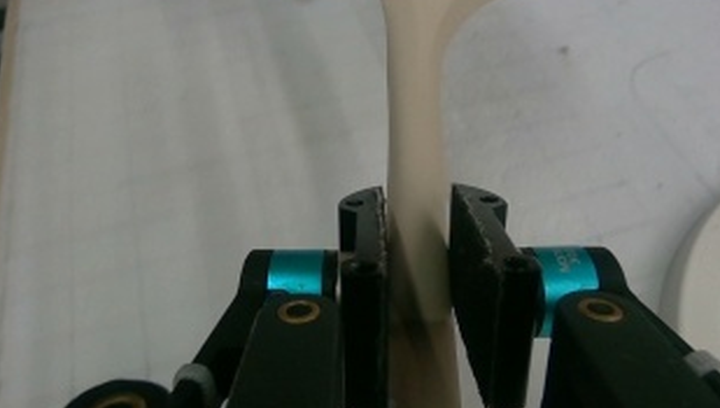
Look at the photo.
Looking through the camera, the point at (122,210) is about 19.7 cm away.
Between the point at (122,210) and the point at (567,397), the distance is 17.9 cm.
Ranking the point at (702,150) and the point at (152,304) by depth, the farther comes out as the point at (702,150).
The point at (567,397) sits 6.5 cm from the camera.
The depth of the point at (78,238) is 19.0 cm.
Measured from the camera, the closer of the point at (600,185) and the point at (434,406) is the point at (434,406).
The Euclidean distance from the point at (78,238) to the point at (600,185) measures 20.4 cm.
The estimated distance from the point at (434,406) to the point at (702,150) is 19.6 cm.
